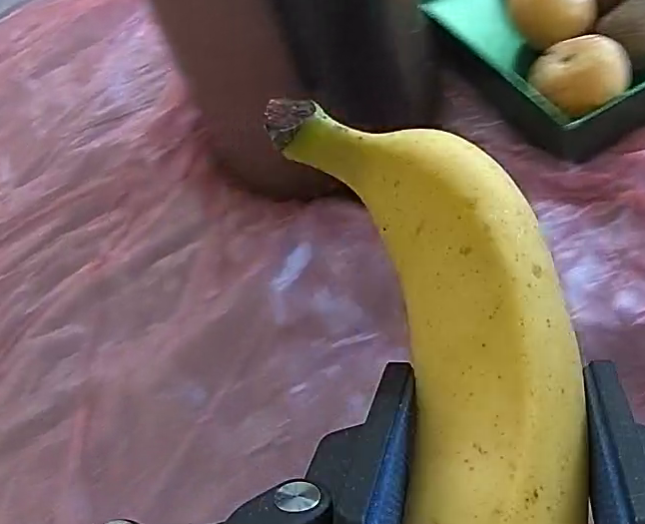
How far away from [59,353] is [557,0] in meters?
0.343

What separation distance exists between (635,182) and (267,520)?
10.11 inches

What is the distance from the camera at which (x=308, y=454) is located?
250mm

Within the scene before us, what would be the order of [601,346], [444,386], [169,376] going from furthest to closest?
[169,376]
[601,346]
[444,386]

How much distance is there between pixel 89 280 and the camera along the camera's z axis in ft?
1.095

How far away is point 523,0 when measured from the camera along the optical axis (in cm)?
32.4

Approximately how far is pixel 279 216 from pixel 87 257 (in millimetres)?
119

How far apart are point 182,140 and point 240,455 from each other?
205mm

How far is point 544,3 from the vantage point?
31.7 centimetres

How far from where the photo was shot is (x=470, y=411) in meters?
0.097

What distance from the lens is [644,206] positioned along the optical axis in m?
0.260

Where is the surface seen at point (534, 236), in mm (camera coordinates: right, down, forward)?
(40, -5, 110)

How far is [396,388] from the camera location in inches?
4.23

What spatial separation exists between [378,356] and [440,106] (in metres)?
0.161

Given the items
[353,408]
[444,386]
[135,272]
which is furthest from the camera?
[135,272]

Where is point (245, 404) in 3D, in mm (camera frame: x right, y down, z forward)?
(-36, 63, 269)

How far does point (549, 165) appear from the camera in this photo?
296 mm

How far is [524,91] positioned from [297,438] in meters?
0.204

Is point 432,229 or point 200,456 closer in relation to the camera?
point 432,229

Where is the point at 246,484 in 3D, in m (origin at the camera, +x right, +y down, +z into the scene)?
(-0.036, 0.093, 0.250)

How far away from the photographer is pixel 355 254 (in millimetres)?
295

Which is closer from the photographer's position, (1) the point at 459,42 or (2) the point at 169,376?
(2) the point at 169,376

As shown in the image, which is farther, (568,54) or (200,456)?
(568,54)
